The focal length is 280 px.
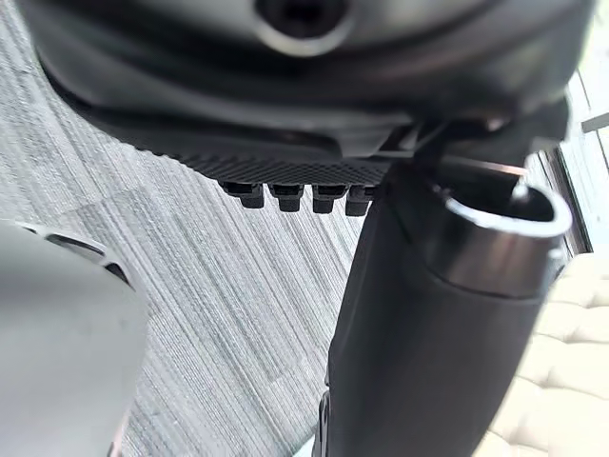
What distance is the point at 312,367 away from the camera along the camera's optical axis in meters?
0.705

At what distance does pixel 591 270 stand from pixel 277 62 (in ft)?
4.348

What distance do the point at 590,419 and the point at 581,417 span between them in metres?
0.014

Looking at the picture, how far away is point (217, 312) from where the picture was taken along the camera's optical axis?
60.6cm

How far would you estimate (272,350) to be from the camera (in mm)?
660

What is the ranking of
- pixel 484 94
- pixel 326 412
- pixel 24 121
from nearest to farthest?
pixel 484 94, pixel 326 412, pixel 24 121

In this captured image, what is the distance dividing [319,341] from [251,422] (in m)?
0.228

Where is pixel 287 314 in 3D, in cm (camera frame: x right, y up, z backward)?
(-7.1, -17.1, -68.2)

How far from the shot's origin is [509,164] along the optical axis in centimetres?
4.9

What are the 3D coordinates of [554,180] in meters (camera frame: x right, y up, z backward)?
(0.995, 0.266, -1.188)

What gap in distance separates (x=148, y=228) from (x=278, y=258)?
0.897 ft

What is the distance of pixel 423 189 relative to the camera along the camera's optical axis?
5.1cm

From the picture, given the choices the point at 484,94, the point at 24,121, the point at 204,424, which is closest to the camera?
the point at 484,94

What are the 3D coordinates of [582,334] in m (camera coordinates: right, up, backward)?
(0.717, -0.245, -0.759)

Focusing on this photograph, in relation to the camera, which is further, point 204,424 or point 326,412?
point 204,424

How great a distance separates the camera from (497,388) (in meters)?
0.057

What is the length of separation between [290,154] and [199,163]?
2.6 cm

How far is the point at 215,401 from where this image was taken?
1.951 feet

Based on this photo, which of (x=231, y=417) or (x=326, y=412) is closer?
(x=326, y=412)

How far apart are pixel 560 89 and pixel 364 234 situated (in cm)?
4.1

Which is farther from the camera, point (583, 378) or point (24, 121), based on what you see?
point (583, 378)

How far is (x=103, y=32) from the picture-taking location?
0.042m

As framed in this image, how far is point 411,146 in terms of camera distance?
0.055m
